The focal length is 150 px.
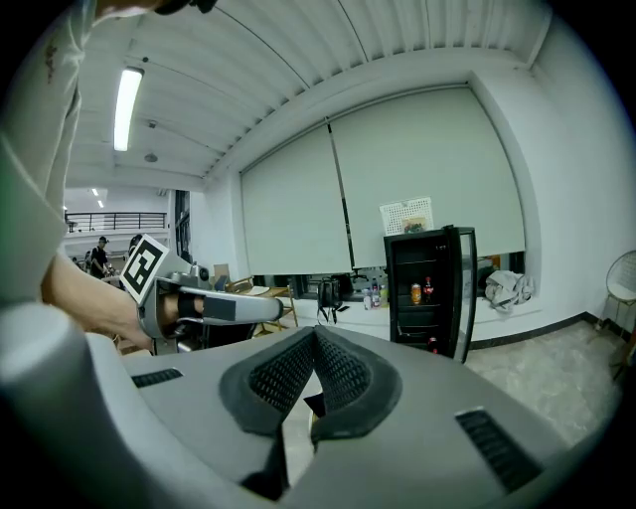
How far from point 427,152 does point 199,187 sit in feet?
12.921

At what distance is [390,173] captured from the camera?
1292 mm

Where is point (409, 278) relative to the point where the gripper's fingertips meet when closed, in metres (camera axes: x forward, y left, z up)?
(0.781, -0.636, -0.142)

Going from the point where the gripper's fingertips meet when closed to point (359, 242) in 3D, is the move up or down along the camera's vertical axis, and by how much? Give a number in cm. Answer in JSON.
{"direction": "up", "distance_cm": 12.8}

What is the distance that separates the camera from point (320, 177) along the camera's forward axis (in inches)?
65.38

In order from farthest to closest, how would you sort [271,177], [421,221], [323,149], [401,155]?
[271,177], [323,149], [401,155], [421,221]

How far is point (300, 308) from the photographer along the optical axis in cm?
172.9

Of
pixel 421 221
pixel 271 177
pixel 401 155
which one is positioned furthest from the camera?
pixel 271 177

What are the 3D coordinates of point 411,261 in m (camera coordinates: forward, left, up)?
(0.841, -0.606, -0.079)

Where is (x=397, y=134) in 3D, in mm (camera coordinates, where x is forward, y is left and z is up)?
(1201, -839, 1169)

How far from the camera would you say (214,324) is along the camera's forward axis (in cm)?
11.7

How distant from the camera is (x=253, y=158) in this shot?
214.4cm

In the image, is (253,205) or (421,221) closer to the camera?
(421,221)

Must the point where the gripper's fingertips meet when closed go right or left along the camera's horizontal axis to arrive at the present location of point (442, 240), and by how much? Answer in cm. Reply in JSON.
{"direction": "right", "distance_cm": 72.7}

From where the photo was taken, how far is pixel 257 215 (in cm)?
220.5

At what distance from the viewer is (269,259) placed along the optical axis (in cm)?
212.9

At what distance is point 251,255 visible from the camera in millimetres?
2329

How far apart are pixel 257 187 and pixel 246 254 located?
3.588 feet

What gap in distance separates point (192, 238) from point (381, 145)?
14.237 ft

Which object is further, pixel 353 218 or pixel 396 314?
pixel 353 218

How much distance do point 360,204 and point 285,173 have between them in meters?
1.120

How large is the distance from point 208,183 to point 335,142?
2739mm

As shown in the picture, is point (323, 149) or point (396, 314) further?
point (323, 149)

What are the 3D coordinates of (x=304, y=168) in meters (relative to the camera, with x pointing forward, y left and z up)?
(1.755, 0.126, 1.015)

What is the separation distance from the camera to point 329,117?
4.965 feet

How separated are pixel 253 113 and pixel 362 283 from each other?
104.04 inches

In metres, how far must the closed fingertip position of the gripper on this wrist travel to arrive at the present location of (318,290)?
1.604
